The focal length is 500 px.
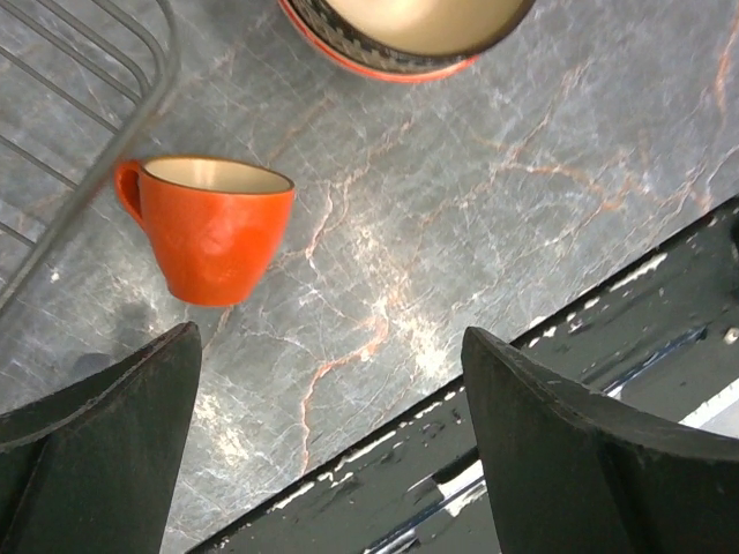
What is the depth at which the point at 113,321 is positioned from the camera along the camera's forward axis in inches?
9.35

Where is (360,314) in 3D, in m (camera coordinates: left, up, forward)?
(0.005, -0.021, 0.275)

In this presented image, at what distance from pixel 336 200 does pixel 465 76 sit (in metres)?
0.099

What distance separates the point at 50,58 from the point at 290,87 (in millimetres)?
109

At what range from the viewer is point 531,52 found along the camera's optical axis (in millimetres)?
285

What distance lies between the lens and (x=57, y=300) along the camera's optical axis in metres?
0.229

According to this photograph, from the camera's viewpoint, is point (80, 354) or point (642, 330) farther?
point (642, 330)

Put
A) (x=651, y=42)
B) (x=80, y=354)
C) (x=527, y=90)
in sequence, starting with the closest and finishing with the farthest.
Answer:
(x=80, y=354)
(x=527, y=90)
(x=651, y=42)

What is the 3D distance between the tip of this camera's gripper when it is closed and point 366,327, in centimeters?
12.9

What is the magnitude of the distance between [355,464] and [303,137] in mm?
183

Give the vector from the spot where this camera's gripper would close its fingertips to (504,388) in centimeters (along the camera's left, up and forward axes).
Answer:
(-4.1, -0.6, -3.6)

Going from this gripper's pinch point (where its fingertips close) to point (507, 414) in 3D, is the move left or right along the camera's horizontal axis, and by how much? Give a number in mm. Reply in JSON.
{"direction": "right", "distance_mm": 41}

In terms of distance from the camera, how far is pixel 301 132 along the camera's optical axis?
0.253 meters

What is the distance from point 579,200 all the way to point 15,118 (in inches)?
11.84

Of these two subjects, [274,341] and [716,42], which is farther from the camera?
[716,42]

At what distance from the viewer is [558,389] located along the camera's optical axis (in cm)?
9.9

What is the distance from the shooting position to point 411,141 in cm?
27.1

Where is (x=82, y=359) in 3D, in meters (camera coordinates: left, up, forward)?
(0.141, -0.041, 0.235)

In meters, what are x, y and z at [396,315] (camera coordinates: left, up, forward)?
(-0.015, -0.022, 0.282)

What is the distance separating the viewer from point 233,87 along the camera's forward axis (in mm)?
240

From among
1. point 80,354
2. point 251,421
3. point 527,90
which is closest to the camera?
point 80,354

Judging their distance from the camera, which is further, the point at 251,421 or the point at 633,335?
the point at 633,335

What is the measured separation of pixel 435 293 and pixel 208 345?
0.420 ft

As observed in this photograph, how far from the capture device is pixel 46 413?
3.17 inches

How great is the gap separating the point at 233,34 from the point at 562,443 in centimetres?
23.1

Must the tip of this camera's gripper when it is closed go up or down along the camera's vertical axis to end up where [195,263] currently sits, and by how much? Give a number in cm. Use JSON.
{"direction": "up", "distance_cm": 2.4}

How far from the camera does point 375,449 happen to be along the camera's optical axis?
11.32 inches
